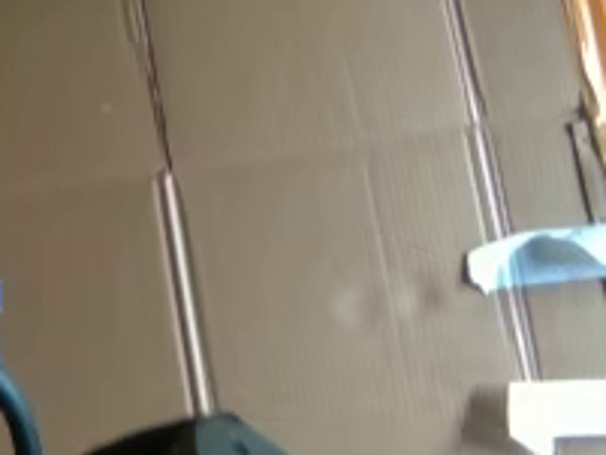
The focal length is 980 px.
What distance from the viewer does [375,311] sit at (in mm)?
949

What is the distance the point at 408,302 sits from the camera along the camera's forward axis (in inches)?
37.55

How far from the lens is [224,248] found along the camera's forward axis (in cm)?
93.7

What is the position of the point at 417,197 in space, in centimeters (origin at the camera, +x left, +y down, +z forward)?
(-10.0, -2.9, 96.6)

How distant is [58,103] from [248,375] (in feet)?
1.039

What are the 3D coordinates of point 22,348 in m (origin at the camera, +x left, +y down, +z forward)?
(0.264, 0.115, 0.900)

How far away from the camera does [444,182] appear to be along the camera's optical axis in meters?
0.971

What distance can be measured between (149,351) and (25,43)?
1.065 ft

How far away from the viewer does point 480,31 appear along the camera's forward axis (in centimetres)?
99.3

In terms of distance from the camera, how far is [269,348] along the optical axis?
93.2 cm

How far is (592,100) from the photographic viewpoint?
3.261 ft

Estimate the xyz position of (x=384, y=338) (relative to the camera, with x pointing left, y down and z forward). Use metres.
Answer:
(-0.069, 0.102, 0.947)

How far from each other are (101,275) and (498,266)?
0.368 meters

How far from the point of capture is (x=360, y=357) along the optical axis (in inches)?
37.12

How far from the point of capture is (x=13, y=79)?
92.8 centimetres

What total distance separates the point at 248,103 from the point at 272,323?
8.31 inches
